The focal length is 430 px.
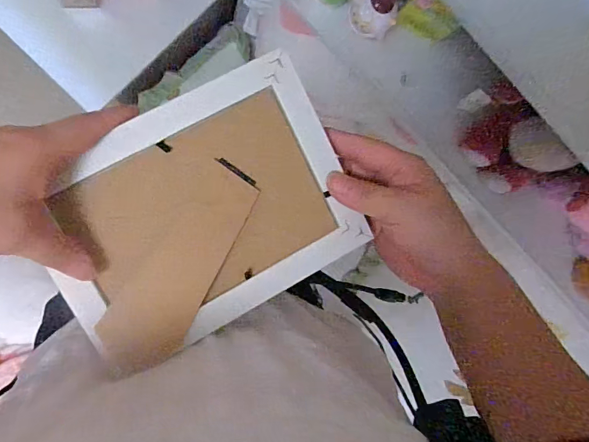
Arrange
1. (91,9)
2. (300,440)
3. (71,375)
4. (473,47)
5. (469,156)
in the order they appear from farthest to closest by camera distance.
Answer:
1. (91,9)
2. (469,156)
3. (473,47)
4. (71,375)
5. (300,440)

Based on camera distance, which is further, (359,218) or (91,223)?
(359,218)

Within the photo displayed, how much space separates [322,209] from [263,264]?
2.10 inches

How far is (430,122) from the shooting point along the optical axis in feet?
2.378

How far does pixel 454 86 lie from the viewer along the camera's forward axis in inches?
26.80

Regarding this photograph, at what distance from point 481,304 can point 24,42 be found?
1195 millimetres

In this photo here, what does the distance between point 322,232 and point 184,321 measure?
0.106 meters

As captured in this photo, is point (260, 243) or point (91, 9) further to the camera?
point (91, 9)

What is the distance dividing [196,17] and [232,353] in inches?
35.79

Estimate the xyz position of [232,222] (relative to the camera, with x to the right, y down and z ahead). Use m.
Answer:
(-0.039, 0.001, 0.268)

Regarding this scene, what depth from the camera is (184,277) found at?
26.0 centimetres

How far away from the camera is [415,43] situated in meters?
0.664

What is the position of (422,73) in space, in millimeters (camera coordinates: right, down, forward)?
(196, -229, 681)

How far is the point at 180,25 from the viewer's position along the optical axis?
3.180ft

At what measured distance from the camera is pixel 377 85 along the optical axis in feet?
2.417

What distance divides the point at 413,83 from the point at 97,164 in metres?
0.577

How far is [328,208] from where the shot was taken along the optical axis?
28.5cm

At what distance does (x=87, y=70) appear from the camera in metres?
1.010

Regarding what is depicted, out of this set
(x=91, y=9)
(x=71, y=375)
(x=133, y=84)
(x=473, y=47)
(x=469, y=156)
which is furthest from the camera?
(x=133, y=84)

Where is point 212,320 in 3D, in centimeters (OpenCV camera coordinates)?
(-5.2, 6.3, 26.5)

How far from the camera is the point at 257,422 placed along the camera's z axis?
0.190 meters

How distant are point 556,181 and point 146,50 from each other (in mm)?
893

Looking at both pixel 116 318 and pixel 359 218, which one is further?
pixel 359 218
